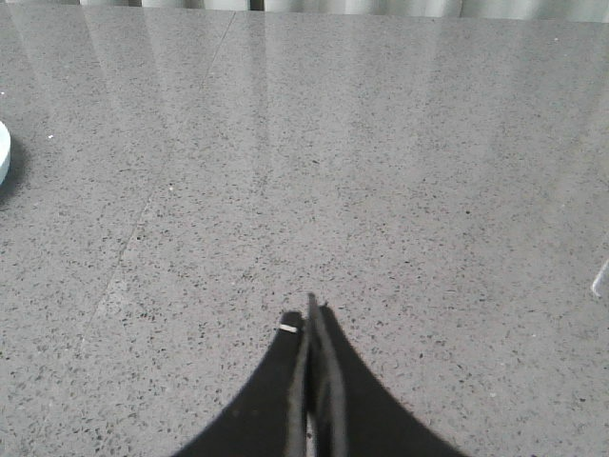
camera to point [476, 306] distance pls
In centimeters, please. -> roughly 28.1cm
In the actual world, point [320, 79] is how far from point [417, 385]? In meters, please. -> roughly 0.357m
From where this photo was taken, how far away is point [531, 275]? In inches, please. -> roughly 11.8in
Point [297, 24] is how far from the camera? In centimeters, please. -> roughly 63.1cm
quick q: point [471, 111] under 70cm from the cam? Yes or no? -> yes
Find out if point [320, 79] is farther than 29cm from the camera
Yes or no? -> yes
